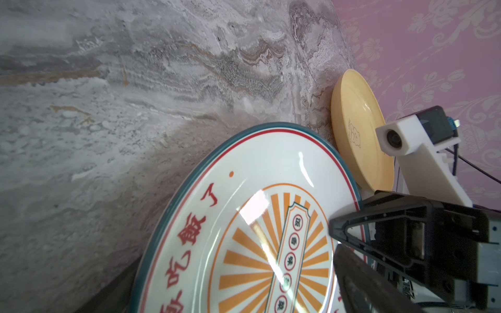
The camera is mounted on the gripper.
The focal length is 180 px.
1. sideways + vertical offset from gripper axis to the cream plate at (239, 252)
left: 0.2 in / down: 0.8 in
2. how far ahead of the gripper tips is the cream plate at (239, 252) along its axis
0.6 in
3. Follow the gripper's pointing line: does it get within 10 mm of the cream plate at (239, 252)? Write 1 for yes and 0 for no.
0
